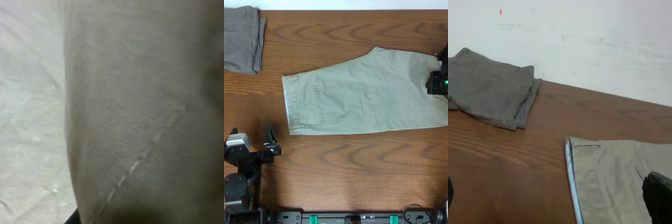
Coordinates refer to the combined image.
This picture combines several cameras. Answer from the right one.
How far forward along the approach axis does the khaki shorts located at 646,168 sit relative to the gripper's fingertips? Approx. 20.8 centimeters.
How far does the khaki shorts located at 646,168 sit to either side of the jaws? 17.5 centimeters right to line up with the khaki shorts located at 646,168.
